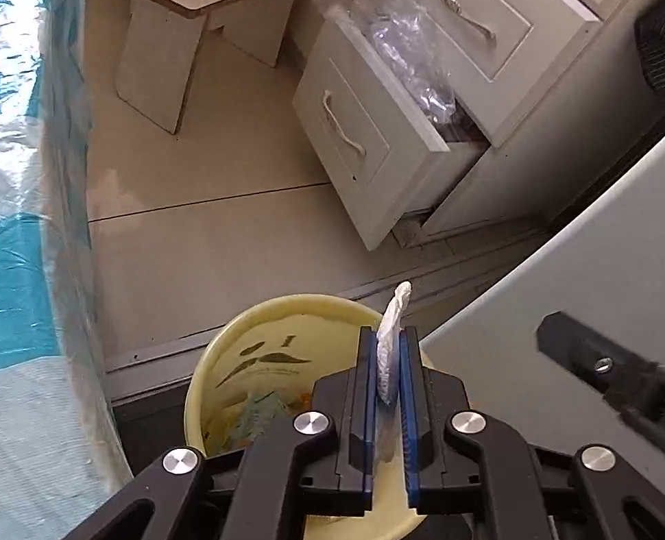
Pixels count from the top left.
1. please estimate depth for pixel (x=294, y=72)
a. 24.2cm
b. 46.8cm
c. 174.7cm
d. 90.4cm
d
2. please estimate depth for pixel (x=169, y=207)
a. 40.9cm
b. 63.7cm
b
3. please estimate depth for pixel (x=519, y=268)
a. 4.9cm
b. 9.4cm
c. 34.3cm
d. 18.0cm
c
